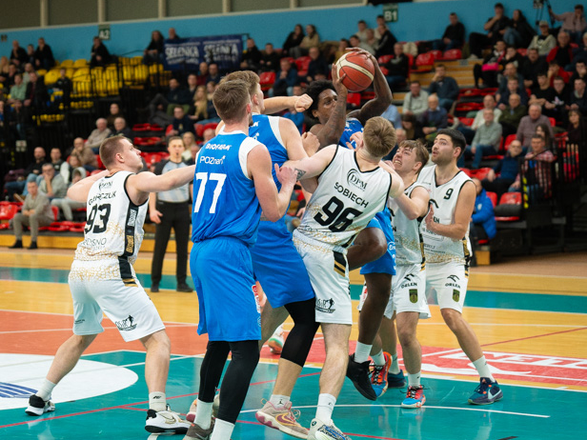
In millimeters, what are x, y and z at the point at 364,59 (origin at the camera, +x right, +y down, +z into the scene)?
(484, -1096, 6783)

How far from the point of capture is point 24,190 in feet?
76.8

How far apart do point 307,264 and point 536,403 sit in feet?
6.74

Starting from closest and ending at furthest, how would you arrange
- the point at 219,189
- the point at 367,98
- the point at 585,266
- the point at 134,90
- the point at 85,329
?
the point at 219,189 → the point at 85,329 → the point at 585,266 → the point at 367,98 → the point at 134,90

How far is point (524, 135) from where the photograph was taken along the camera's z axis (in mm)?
18065

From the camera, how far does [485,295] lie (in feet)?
41.9

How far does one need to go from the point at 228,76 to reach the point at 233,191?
86 centimetres

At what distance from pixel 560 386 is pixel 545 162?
10.3 metres

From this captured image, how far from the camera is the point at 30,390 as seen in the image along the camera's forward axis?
7.30 meters

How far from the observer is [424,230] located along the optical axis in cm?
735

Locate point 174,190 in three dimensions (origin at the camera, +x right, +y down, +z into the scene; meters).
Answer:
(-1.56, -0.38, 13.01)

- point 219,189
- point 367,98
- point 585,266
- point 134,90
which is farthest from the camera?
point 134,90

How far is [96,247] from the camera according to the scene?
20.8ft

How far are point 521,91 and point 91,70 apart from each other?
12767 mm

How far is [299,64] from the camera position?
23.7m

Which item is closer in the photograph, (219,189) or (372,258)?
(219,189)

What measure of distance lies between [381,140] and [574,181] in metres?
12.8

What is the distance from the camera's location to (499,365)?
8.28 metres

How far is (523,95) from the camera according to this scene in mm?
19428

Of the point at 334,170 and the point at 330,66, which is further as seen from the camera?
the point at 330,66

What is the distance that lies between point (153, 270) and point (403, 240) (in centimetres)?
675

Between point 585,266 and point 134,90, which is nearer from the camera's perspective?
point 585,266

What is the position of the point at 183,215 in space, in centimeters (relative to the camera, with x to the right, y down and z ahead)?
(-147, -6, 1324)
